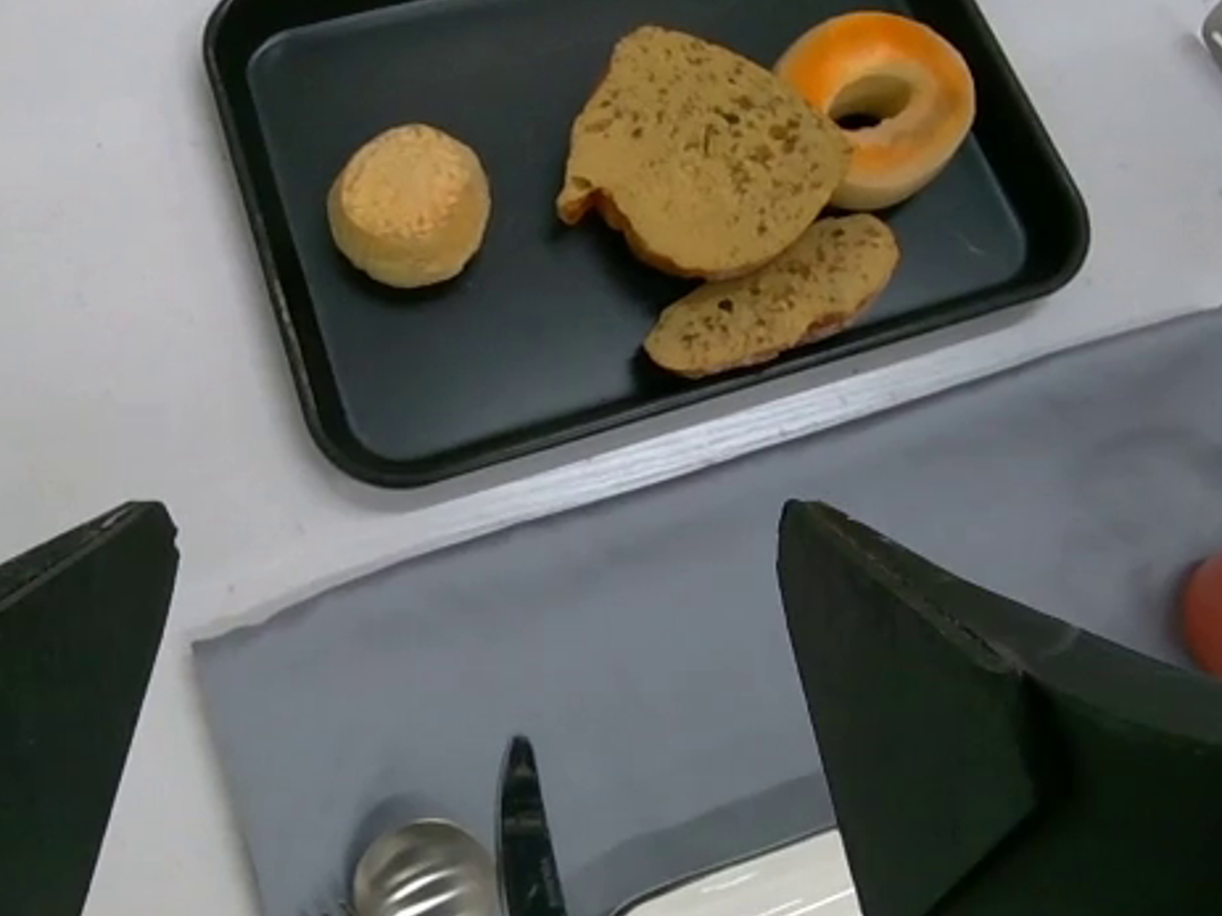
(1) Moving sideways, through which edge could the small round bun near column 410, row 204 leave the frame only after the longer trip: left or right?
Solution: Right.
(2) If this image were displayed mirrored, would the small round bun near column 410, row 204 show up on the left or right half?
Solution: Right.
